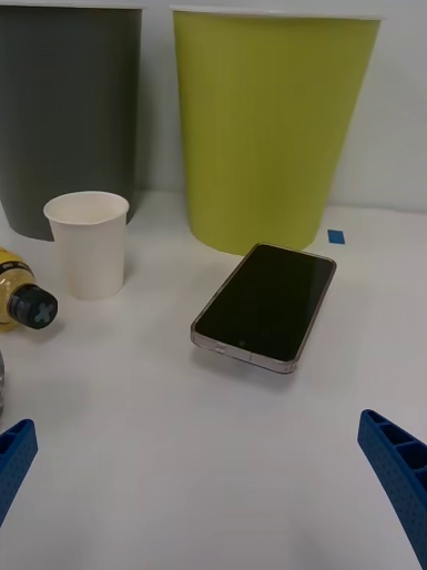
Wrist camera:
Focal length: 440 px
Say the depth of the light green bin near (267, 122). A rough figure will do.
401 mm
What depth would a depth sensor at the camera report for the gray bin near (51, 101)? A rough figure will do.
411 mm
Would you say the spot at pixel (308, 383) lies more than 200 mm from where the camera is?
yes
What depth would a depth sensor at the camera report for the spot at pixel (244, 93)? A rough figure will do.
388 mm
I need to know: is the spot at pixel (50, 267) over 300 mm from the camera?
yes
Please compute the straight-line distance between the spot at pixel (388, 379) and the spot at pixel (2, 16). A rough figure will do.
430 mm
